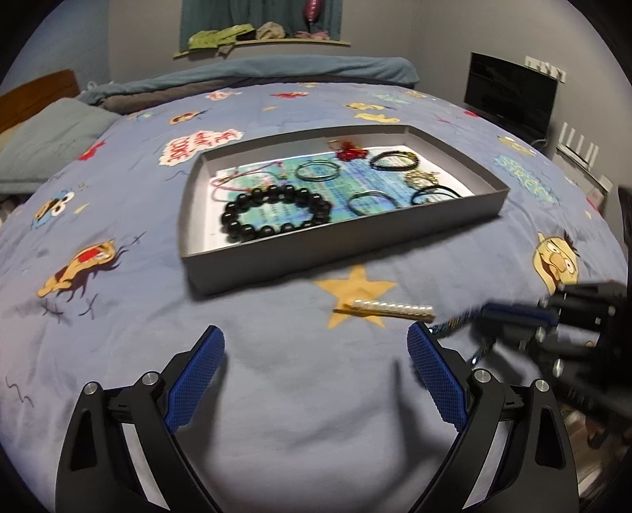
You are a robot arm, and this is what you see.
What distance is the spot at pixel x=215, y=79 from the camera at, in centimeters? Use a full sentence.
Relative to the camera, the spot at pixel x=215, y=79 sits at a depth of 81.1cm.
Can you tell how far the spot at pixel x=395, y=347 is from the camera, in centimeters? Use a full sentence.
From where the picture was taken, the spot at pixel x=395, y=347 is about 13.3cm away.
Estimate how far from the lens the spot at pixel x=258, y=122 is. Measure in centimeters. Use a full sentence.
The distance between the lens and the spot at pixel x=258, y=122 is 42.1cm.
